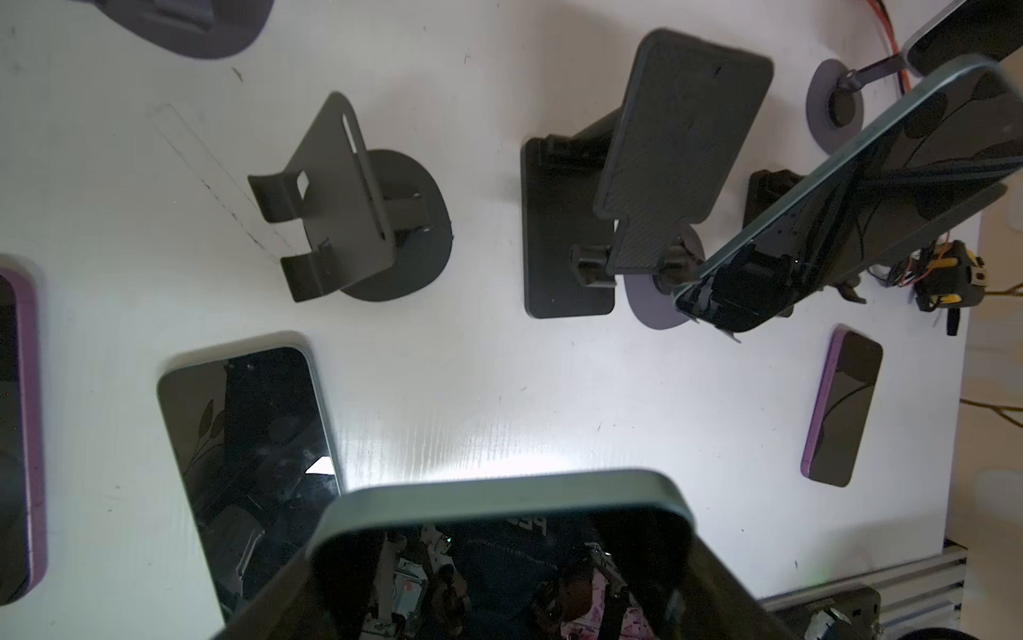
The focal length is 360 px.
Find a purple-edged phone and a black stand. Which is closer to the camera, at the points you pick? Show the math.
Purple-edged phone: pixel (854, 354), depth: about 36.4 cm
Black stand: pixel (371, 209), depth: about 12.7 cm
Depths: 12.7 < 36.4
Answer: black stand
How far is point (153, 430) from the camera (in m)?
0.187
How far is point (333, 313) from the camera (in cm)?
21.3
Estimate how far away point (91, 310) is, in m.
0.177
